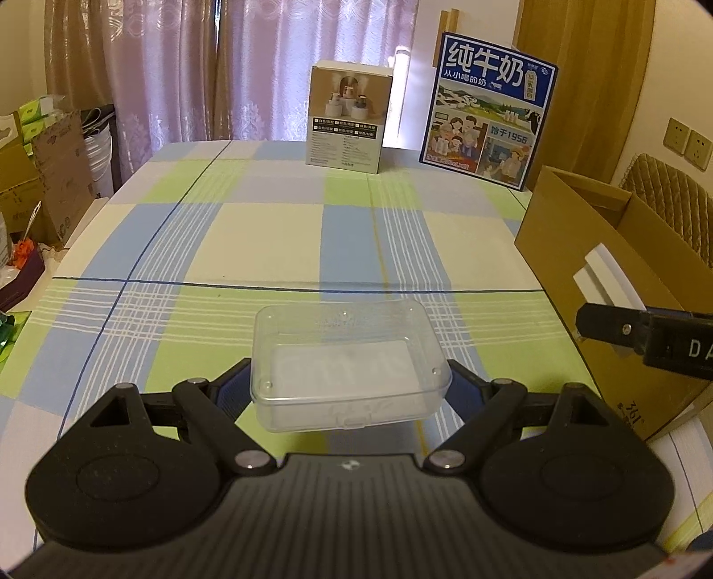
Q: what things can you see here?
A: there's a clear plastic container, a black gripper, a checked tablecloth, several cardboard boxes, a blue and white carton panel with chinese writing, curtains and wall sockets.
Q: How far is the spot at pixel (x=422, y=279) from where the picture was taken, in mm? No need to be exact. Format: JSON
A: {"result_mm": 359}
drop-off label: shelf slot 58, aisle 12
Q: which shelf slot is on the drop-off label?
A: it's shelf slot 58.
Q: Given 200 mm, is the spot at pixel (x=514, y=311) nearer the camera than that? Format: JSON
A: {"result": false}
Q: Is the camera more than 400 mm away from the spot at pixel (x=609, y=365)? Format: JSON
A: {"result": false}
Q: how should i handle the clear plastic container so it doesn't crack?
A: grip it gently by its sides and don't squeeze too hard, since thin plastic can crack.
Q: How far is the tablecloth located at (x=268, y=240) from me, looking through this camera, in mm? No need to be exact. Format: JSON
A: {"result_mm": 383}
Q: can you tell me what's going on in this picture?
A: a black gripper is holding a clear plastic container above a table with a checked cloth, with boxes around the edges and curtains behind.
